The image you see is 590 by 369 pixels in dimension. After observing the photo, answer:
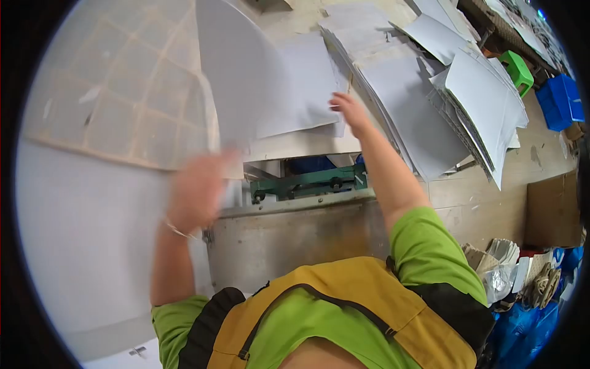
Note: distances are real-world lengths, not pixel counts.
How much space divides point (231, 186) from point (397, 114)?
704mm

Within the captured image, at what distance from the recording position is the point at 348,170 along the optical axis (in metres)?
0.682

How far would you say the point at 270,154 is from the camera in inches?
23.52

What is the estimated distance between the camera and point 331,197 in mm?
486

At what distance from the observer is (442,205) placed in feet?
3.409

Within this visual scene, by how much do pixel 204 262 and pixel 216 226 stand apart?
0.161 metres

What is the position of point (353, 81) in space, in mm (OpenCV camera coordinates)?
(166, -336, 562)

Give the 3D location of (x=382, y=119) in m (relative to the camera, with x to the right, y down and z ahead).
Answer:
(0.237, -0.186, 0.516)

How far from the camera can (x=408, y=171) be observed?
12.79 inches

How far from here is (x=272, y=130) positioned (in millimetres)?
594

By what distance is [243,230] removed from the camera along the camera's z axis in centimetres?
52.6

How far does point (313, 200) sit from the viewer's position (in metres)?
0.494

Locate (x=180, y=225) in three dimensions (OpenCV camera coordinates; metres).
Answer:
(-0.170, 0.062, 0.216)

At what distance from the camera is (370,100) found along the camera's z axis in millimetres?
538
